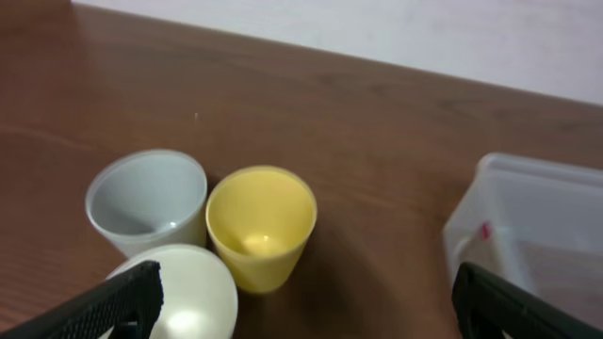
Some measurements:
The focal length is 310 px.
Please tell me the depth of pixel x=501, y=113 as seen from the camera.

I'd estimate 20.1 inches.

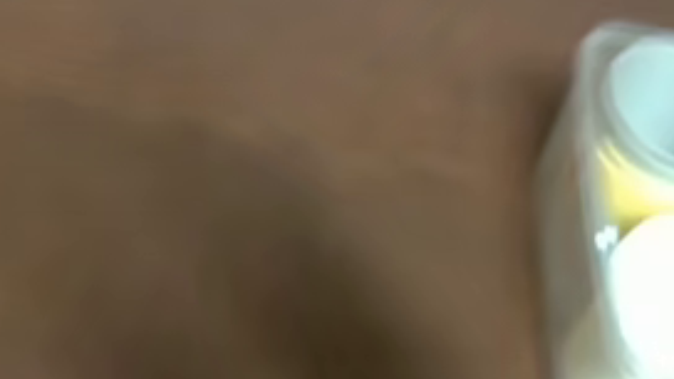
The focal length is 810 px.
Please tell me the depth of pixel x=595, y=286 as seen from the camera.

I'd estimate 12.5 inches.

